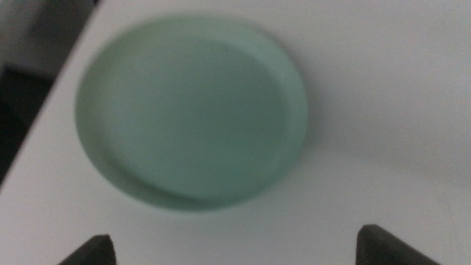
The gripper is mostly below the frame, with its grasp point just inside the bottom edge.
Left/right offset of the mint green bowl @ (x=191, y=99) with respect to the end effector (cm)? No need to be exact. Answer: left 3 cm
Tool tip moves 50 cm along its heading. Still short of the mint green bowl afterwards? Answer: no
